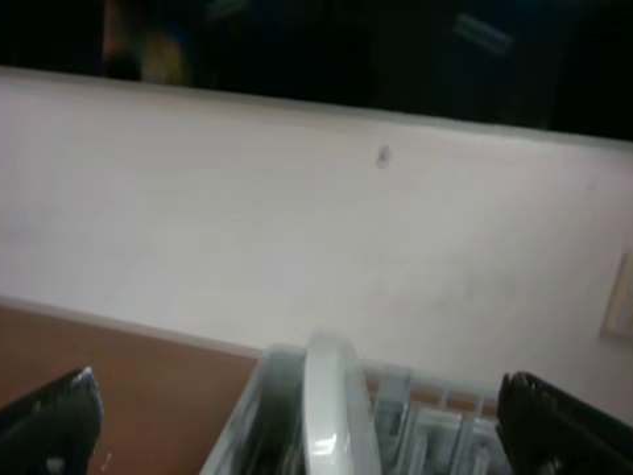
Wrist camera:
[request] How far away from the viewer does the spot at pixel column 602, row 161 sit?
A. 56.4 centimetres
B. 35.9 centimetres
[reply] A. 56.4 centimetres
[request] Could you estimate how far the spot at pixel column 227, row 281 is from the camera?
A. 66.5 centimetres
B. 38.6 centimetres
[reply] A. 66.5 centimetres
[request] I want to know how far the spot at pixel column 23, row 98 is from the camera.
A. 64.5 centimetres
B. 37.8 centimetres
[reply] A. 64.5 centimetres
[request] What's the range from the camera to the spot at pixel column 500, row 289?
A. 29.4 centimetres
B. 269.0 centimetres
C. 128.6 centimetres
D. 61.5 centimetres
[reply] D. 61.5 centimetres
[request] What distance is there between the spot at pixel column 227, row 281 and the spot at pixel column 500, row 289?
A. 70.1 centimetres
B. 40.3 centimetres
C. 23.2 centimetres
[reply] B. 40.3 centimetres
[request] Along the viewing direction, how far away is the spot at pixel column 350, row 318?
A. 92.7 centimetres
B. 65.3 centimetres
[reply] B. 65.3 centimetres
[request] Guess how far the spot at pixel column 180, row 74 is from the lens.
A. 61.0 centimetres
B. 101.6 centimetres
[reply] A. 61.0 centimetres
